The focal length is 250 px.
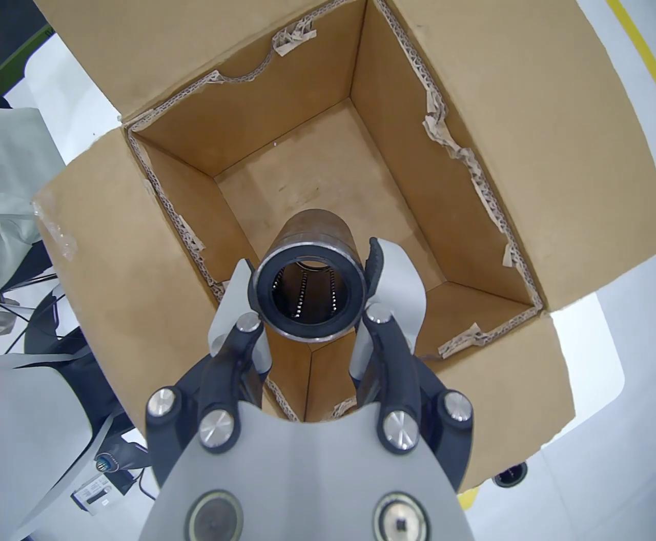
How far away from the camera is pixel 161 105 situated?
186 mm

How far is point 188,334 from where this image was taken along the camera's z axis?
0.632ft

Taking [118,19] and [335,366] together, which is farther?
[335,366]

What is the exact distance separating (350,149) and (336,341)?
0.266m

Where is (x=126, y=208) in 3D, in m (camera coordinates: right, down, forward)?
(-0.153, -0.042, 0.187)

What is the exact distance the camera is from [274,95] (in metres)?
0.242

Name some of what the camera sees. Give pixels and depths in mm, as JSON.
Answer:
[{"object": "dark metal cylinder", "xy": [312, 255], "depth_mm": 98}]

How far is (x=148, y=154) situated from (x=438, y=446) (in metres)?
0.258

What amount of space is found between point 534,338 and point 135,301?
32.5cm

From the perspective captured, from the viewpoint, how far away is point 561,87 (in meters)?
0.159

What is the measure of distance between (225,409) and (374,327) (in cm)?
5.1

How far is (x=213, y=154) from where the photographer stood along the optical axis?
0.935 feet

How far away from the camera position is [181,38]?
16.6 cm

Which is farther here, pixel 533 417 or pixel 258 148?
pixel 258 148

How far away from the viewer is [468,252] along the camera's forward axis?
0.249m

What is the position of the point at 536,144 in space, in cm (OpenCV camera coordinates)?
(16.1, -8.7, 16.7)

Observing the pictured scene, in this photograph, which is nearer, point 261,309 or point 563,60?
point 261,309

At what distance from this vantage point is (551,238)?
0.571 feet
